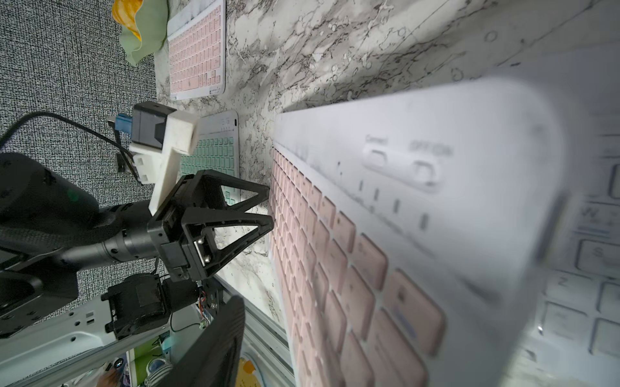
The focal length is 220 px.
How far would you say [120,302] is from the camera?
13.91 inches

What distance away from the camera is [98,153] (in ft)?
1.926

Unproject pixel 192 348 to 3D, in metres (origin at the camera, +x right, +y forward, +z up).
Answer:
(-0.033, 0.066, -0.045)

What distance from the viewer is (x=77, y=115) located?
1.812 ft

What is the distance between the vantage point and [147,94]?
65.3 centimetres

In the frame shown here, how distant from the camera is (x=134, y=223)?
0.660ft

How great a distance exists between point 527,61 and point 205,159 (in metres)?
0.416

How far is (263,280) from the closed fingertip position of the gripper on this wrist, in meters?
0.234

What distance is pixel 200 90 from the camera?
1.279 ft

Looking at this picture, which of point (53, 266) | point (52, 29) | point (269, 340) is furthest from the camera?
point (52, 29)

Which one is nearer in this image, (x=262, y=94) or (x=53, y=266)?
(x=53, y=266)

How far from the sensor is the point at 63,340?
1.001 ft

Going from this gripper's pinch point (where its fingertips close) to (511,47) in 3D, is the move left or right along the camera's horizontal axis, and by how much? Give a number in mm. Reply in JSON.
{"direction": "right", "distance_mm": 115}

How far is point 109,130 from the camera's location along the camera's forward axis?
1.964 feet

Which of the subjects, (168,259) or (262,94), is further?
(262,94)

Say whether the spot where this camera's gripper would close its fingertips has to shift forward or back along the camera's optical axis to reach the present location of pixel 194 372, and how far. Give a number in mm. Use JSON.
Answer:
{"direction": "back", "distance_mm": 37}

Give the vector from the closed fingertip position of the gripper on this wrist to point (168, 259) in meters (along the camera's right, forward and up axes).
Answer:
(-0.118, 0.096, -0.008)

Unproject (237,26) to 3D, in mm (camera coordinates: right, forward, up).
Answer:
(-91, 304, 212)

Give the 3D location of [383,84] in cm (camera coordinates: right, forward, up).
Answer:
(6.4, 17.0, 7.6)

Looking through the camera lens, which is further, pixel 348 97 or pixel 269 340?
pixel 269 340

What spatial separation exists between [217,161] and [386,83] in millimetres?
293

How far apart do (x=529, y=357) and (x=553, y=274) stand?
0.048 m

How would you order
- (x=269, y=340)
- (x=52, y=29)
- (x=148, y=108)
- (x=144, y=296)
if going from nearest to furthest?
(x=148, y=108), (x=269, y=340), (x=144, y=296), (x=52, y=29)

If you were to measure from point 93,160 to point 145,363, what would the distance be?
56.7cm

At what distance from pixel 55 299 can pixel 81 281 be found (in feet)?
1.836

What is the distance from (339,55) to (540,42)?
130 mm

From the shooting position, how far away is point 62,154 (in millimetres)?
540
